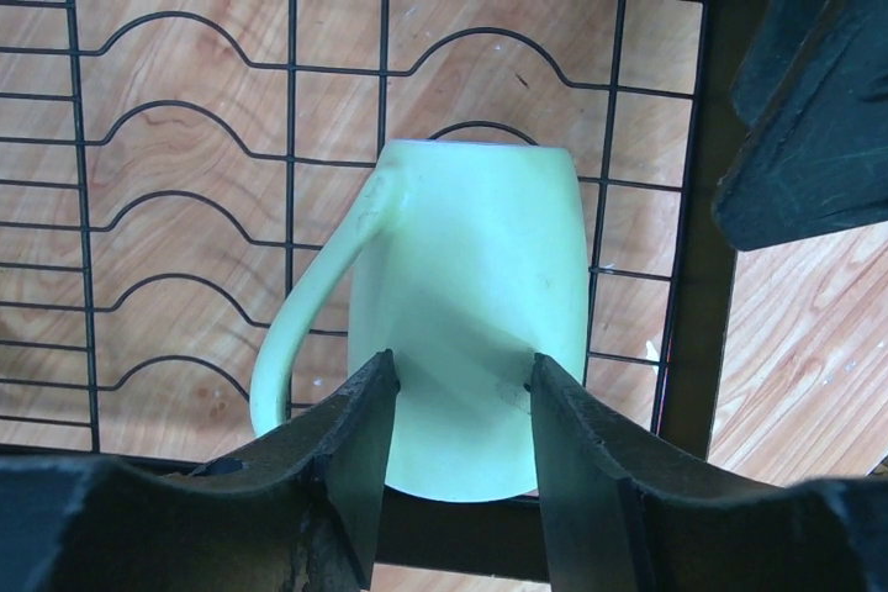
Where does the pale-green mug lie, in meters, relative to the point between the gripper's closed fingertips? Use camera axes x forward, y left, z up. (-0.008, 0.001, 0.035)
